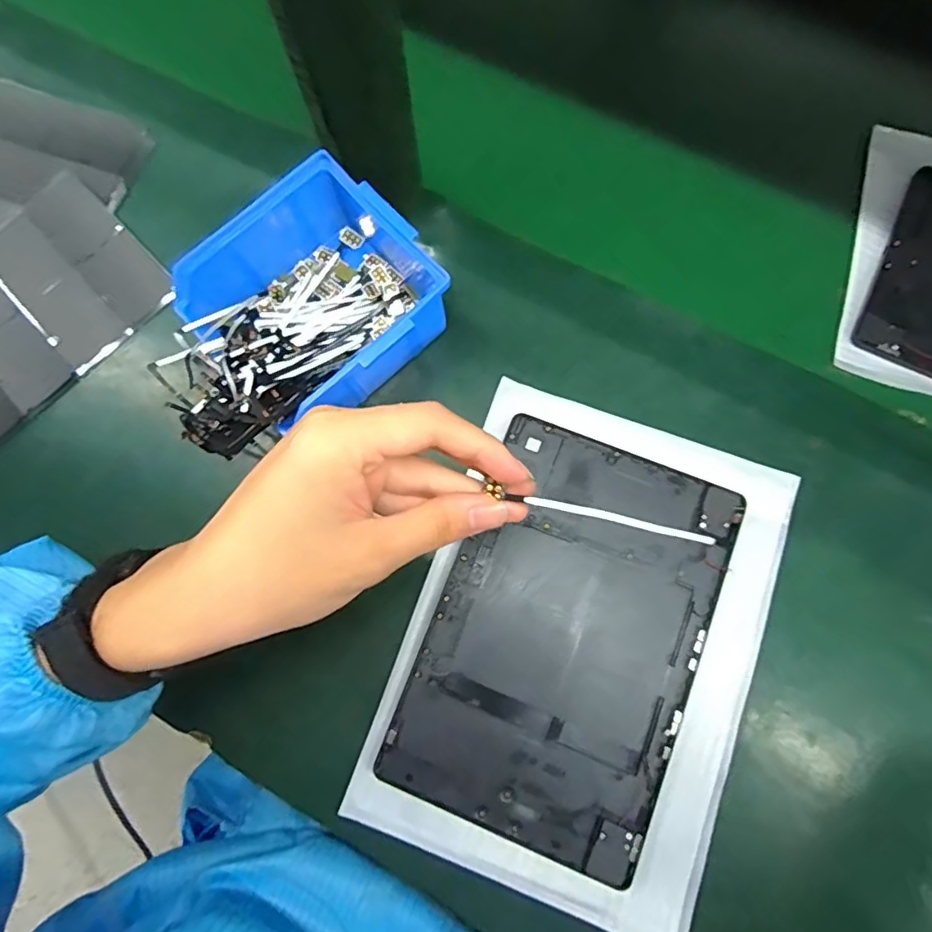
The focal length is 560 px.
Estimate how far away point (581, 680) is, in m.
0.339
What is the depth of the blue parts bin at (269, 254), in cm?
36.1
